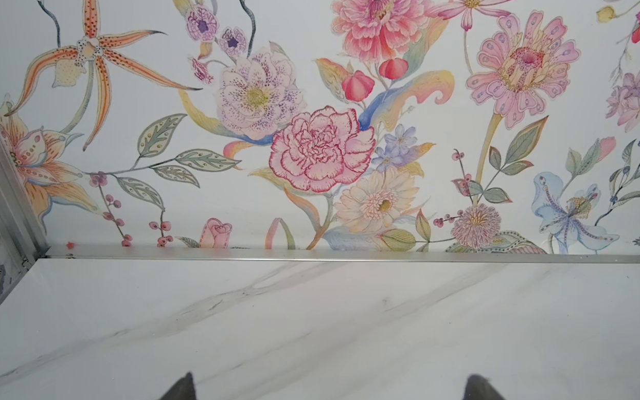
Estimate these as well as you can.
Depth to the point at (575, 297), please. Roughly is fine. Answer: 53 cm
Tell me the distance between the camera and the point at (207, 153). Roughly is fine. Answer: 51 cm
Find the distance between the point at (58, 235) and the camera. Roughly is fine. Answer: 56 cm
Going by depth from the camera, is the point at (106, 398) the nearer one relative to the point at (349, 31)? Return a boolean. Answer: true
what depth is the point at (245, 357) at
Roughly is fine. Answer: 42 cm
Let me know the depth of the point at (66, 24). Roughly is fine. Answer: 41 cm
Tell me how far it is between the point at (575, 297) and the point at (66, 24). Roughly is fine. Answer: 78 cm
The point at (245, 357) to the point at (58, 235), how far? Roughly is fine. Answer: 38 cm
